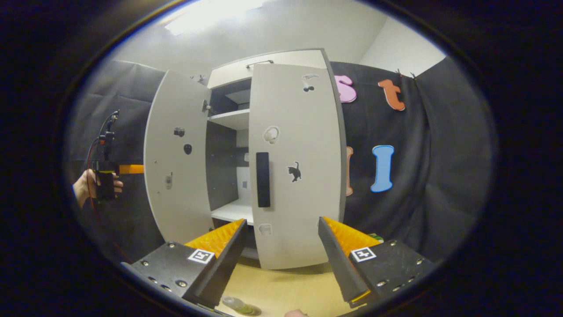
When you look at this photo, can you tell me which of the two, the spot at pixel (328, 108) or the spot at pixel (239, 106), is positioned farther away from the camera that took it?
The spot at pixel (239, 106).
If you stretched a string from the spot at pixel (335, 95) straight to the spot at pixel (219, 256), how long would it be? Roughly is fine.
19 in.
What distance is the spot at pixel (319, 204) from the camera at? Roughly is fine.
15 in.
